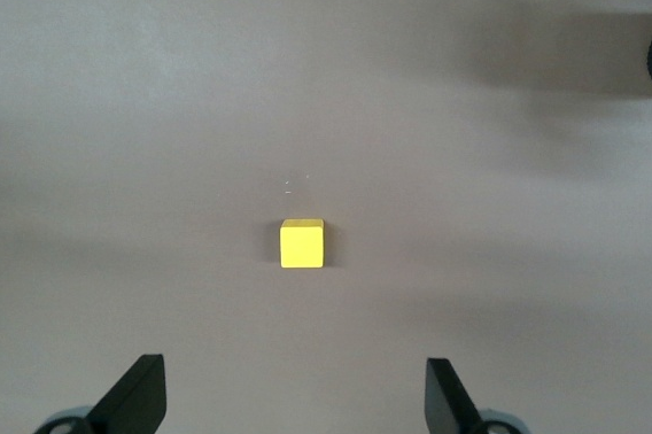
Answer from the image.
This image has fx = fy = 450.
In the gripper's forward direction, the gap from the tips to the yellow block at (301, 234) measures 34.4 centimetres.
